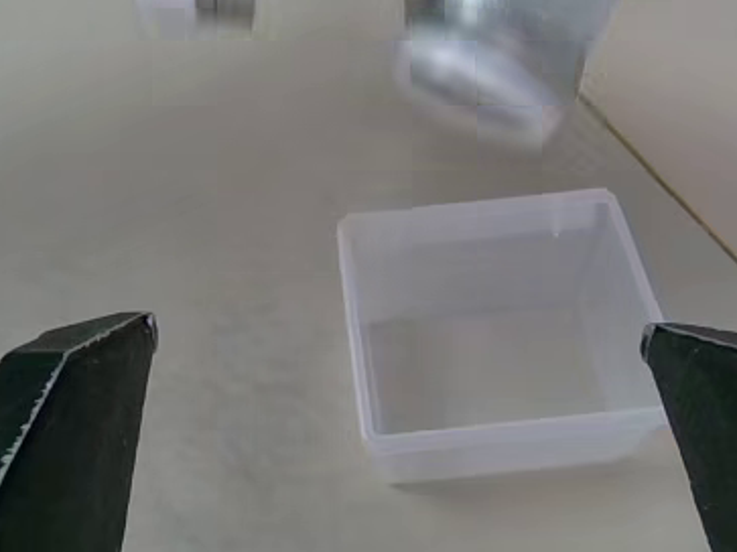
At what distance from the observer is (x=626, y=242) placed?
25.2 centimetres

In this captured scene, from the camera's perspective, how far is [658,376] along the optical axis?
0.337ft

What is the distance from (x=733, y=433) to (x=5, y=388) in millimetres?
71

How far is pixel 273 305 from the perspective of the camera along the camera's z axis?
301 mm

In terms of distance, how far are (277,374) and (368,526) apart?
6.4cm

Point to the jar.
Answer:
(530,7)

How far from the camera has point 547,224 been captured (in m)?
0.26

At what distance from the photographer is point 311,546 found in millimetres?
250

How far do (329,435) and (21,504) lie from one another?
21.2 cm

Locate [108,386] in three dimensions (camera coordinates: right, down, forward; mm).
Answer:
(-27, 12, 83)

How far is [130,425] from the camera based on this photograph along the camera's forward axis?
9.2 centimetres

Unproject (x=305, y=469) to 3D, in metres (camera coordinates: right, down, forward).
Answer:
(-0.021, 0.064, 0.265)

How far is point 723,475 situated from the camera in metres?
0.09

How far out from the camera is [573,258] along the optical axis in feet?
0.89

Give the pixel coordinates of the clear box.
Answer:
(500, 331)
